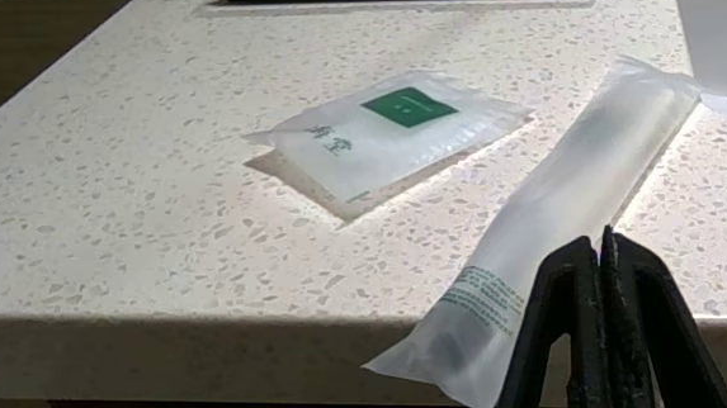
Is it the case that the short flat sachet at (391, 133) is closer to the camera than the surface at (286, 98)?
Yes
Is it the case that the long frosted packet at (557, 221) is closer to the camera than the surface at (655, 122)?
Yes
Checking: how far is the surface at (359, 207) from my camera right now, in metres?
0.305 m
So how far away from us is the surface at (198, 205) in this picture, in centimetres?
32.2 cm
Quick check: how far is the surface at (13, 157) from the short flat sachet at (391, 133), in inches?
6.4 in
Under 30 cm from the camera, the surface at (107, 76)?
No
